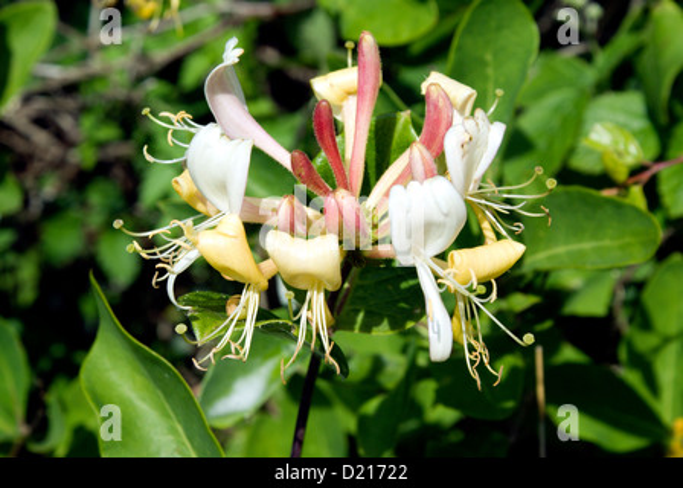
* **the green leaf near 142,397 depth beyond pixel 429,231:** 34 millimetres.
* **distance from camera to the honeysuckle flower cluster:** 138 millimetres.
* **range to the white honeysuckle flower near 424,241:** 139 millimetres.
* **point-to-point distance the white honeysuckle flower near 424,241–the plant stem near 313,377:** 33 millimetres.
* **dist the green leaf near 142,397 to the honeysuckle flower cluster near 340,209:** 55 millimetres.
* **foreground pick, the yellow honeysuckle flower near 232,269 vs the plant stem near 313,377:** The yellow honeysuckle flower.
